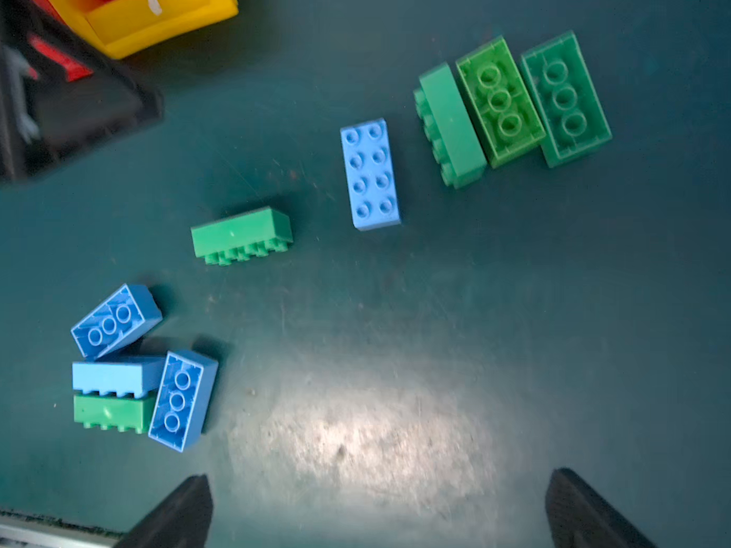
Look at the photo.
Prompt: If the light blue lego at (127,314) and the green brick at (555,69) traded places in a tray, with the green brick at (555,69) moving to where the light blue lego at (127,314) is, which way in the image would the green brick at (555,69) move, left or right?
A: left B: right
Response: A

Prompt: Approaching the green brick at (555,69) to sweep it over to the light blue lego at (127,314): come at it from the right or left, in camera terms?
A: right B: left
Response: A

